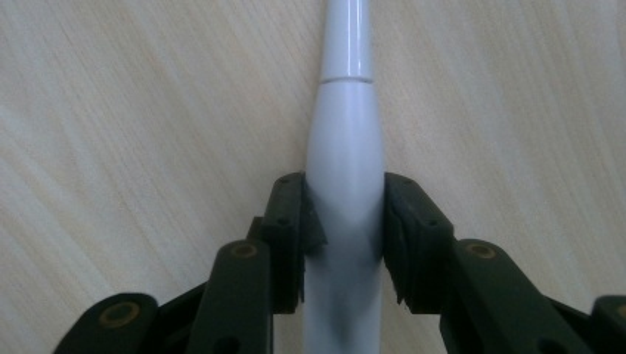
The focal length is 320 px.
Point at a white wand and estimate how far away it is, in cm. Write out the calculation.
Position in the image: (344, 111)
Edges: (306, 176), (383, 177)
Size in pixels = √((383 − 306)² + (177 − 176)²) = 77 px
Physical size ≈ 2.1 cm
Distance = focal length × physical size ÷ size in pixels = 320 × 2.1 ÷ 77 = 8.7 cm
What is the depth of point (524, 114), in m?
0.11
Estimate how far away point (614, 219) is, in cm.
12.1
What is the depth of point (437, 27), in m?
0.11
